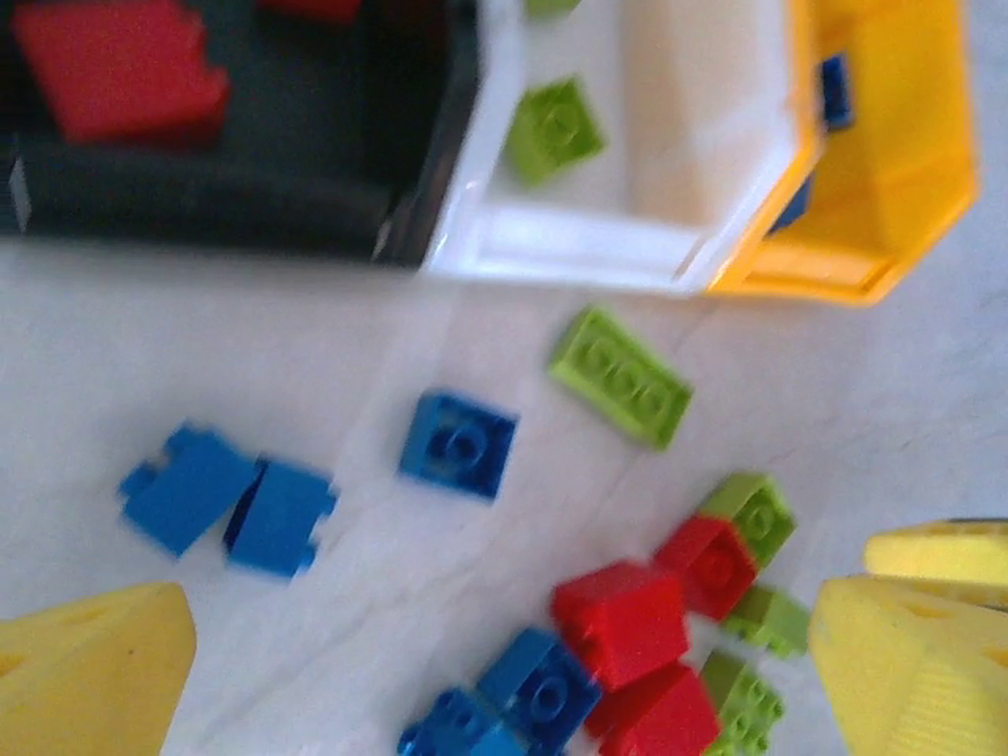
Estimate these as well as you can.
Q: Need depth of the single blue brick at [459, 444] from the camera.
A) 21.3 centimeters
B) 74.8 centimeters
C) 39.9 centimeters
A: A
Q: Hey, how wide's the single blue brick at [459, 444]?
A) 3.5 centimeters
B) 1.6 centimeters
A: A
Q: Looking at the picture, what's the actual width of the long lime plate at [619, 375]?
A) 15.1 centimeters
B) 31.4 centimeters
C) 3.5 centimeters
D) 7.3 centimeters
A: C
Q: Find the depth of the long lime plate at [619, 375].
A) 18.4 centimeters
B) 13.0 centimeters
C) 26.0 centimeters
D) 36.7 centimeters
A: C
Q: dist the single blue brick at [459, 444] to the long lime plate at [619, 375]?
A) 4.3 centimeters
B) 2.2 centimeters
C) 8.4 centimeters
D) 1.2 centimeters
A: C
